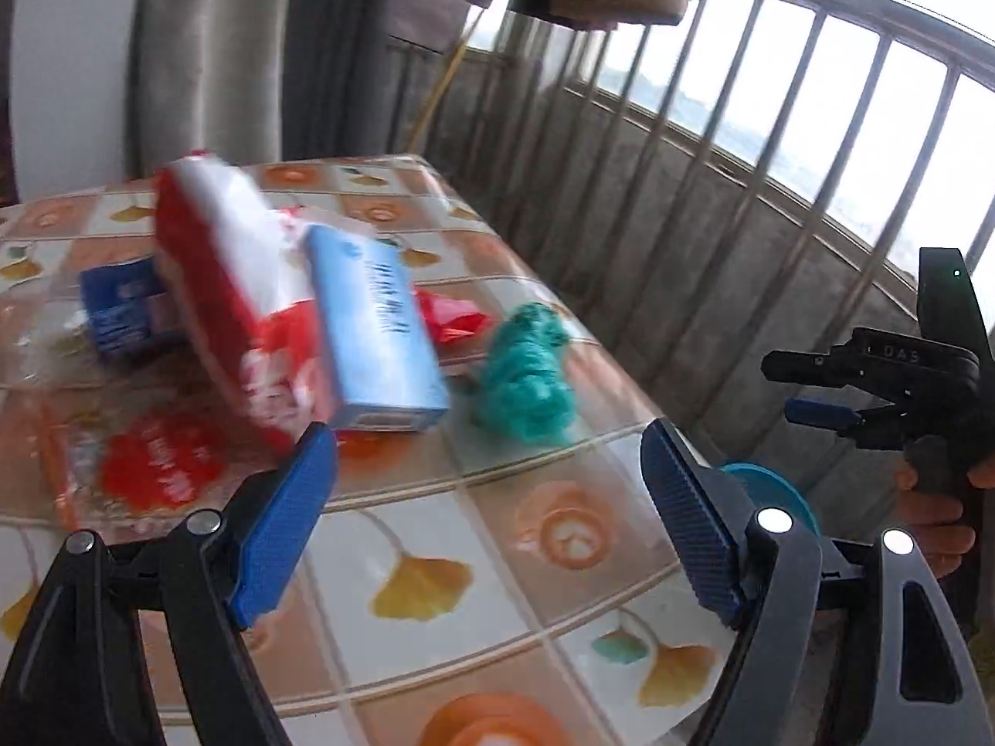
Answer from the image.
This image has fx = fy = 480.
Query: Suppose a gust pushed the teal wad leftward in the camera's view. Would that bring it nearer to the red pack side to side?
A: yes B: no
Result: A
Query: Suppose a hand passes sideways just in front of the lens, blocking the teal wad earlier than the red pack. From which side, right or left, did it enter?
A: left B: right
Result: B
Query: A robot must reject the incorrect claim about distance to the camera. Which does it reject: the red pack is nearer or the teal wad is nearer?
A: the red pack is nearer B: the teal wad is nearer
Result: B
Query: At a constant speed, which of the red pack or the teal wad would the camera reach sooner if heading straight for it?
A: the red pack B: the teal wad
Result: A
